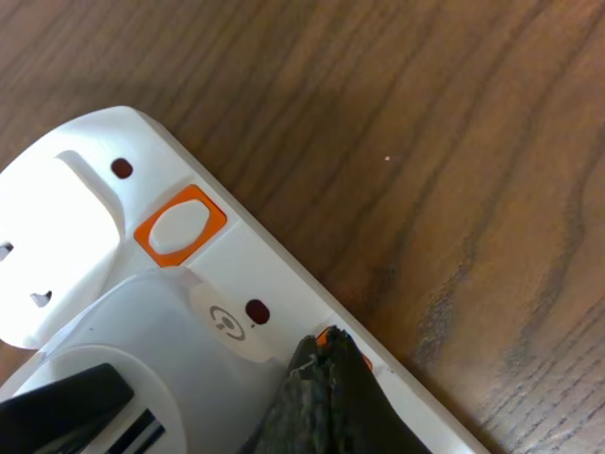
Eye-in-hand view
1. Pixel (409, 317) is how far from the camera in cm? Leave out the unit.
12.1
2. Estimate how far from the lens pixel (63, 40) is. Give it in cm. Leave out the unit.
15.1
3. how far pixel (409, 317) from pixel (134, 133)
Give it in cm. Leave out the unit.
9.7
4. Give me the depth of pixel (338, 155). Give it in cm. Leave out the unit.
12.9
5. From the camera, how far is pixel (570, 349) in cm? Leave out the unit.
11.2
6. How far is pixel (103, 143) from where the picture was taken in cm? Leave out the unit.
11.7
